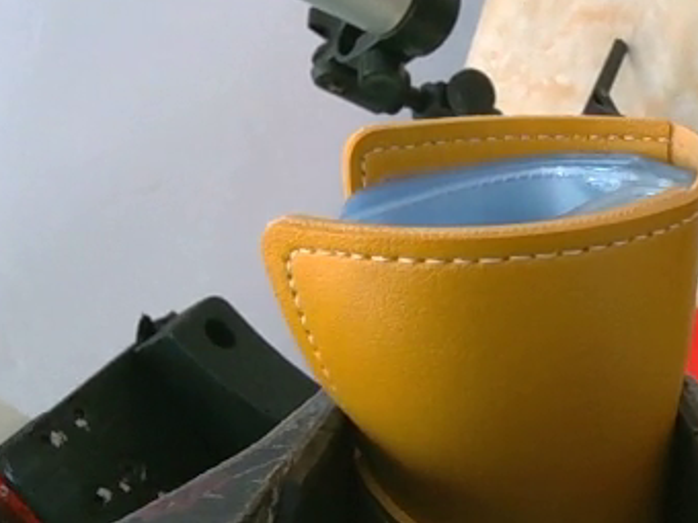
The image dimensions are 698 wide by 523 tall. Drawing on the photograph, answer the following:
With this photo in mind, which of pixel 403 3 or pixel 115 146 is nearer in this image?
pixel 403 3

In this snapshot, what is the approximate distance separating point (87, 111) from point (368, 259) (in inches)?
22.80

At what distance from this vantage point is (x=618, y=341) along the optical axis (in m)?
0.10

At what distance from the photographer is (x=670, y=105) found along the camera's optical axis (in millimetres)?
473

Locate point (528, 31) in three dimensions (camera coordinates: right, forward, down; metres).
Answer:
(0.127, 0.619, -0.163)

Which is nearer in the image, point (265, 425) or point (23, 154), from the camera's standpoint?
point (265, 425)

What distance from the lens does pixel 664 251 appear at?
98 mm

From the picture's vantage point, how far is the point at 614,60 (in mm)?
500

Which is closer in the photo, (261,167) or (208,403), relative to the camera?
(208,403)

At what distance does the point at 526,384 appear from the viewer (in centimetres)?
10.0

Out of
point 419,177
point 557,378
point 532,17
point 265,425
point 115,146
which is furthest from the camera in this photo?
point 115,146

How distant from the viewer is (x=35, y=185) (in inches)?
25.34

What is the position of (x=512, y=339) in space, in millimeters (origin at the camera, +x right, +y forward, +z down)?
(18, 97, 9)

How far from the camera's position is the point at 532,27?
613 millimetres

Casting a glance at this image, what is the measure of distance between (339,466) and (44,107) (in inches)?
22.25

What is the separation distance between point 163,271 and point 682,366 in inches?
23.67

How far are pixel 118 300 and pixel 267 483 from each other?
1.966 ft

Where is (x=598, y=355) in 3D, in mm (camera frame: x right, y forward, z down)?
(29, 99, 11)

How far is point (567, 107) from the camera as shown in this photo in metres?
0.56

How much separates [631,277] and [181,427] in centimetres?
13.0

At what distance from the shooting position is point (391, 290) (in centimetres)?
10.0

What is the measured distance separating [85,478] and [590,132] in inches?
4.68

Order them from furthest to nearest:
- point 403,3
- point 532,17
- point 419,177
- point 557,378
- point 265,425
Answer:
point 532,17
point 403,3
point 265,425
point 419,177
point 557,378
